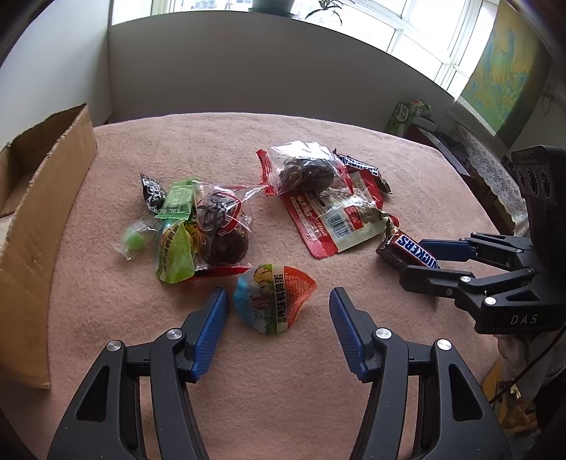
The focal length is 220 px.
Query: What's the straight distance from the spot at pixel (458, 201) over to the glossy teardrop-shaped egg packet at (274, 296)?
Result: About 37.1 centimeters.
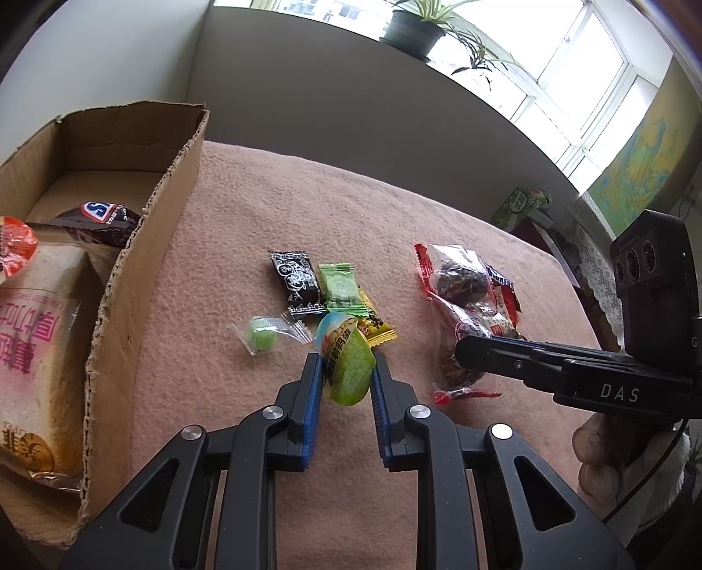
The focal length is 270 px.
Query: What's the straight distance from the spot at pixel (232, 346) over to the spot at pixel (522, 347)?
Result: About 15.2 centimeters.
